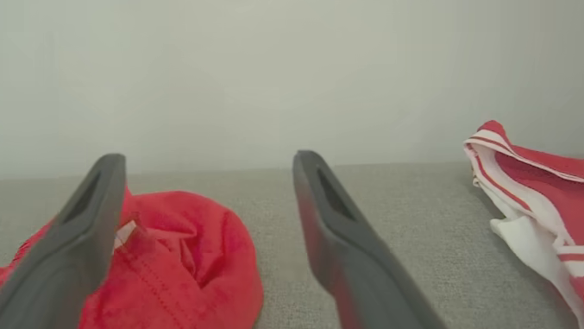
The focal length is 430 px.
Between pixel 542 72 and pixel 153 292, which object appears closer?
pixel 153 292

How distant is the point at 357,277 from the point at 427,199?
301mm

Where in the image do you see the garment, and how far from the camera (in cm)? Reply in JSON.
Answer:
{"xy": [154, 319], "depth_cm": 19.2}

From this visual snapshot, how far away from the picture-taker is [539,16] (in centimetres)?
50.5

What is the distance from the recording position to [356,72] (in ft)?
1.774

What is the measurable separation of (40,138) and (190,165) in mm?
240

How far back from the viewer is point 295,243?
317mm

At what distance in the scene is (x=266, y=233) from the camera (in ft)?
1.079

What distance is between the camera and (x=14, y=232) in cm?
34.8

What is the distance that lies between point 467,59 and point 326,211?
0.498 m

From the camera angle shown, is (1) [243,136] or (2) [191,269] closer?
(2) [191,269]

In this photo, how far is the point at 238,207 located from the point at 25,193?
24.8cm

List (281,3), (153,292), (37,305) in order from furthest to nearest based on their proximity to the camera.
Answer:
1. (281,3)
2. (153,292)
3. (37,305)

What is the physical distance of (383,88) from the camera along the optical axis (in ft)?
1.797

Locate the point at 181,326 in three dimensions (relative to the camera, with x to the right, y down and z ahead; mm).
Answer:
(-52, 77, 196)

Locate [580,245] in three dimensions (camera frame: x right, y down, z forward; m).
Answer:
(0.155, 0.044, 0.254)

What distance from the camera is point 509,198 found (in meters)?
0.320

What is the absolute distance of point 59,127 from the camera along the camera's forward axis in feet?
1.945
